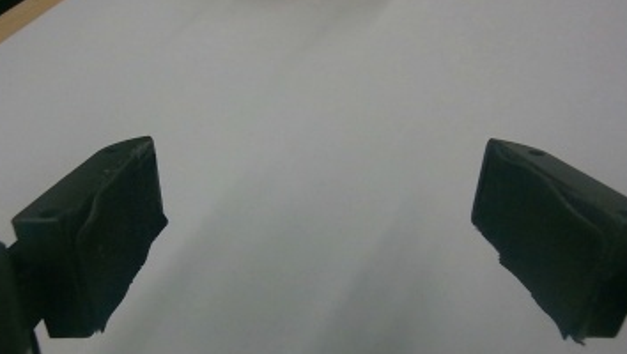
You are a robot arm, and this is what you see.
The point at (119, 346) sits 155 mm from the camera.
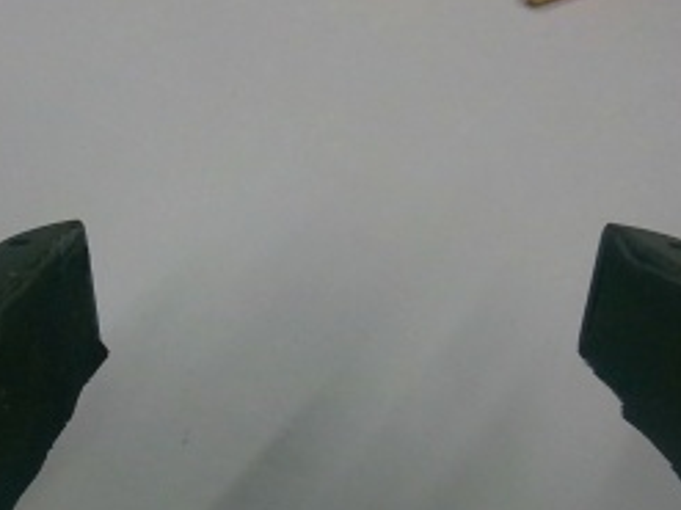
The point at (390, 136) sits 195 mm from the camera.
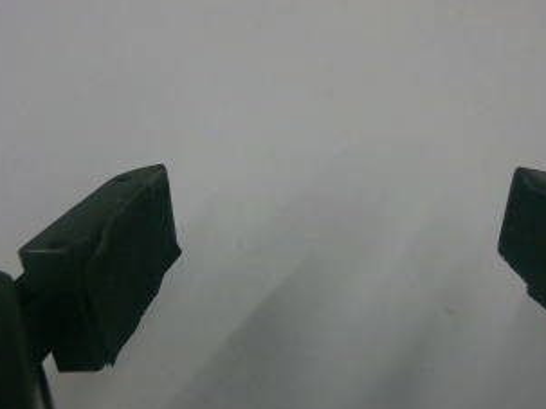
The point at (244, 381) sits 118 mm from the camera.
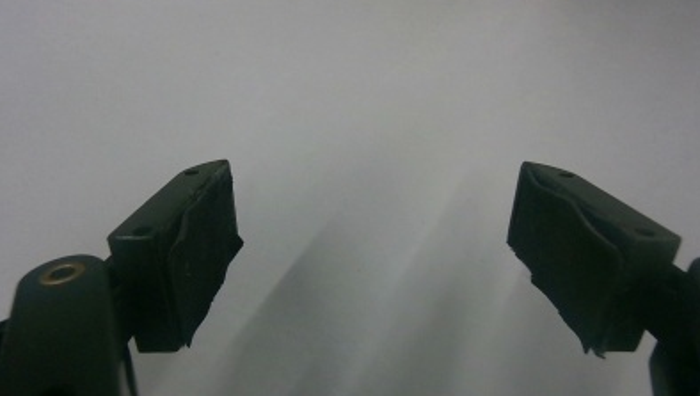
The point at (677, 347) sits 64 mm from the camera.
